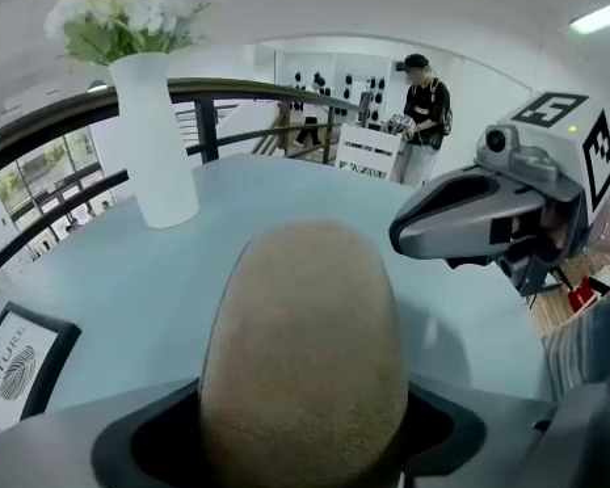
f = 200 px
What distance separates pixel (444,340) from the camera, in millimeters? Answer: 181 millimeters
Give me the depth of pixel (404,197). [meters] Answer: 0.503 meters
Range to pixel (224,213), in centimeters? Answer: 35.7 centimeters
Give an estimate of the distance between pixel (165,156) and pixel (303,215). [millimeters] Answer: 250 millimeters
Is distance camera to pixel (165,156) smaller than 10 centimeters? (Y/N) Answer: N
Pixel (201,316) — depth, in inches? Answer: 7.3 inches
